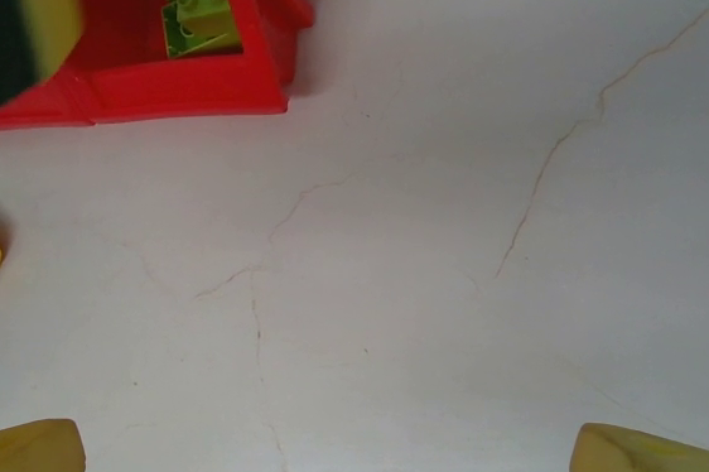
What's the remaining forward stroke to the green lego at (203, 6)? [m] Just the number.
0.198

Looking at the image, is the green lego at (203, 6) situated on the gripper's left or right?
left

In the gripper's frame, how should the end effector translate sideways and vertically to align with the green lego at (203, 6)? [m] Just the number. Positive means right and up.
-0.059, 0.078

